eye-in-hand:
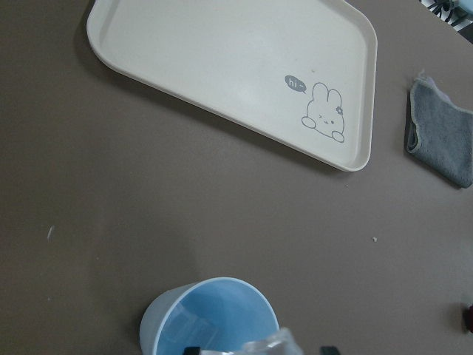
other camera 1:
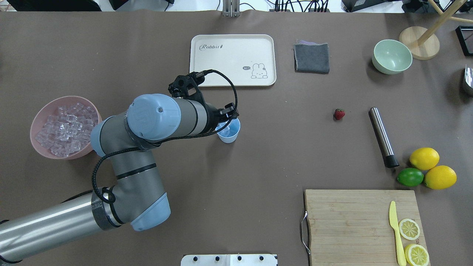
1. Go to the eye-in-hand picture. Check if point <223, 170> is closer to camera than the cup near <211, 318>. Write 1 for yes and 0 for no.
0
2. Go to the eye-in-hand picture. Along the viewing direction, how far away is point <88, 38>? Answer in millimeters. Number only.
277
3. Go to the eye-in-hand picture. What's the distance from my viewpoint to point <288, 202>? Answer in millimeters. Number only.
334
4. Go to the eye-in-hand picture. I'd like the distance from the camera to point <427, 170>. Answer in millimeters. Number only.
449
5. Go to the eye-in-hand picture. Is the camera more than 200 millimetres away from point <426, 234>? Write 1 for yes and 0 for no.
1
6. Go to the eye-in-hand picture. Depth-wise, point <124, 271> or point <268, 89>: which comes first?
point <124, 271>
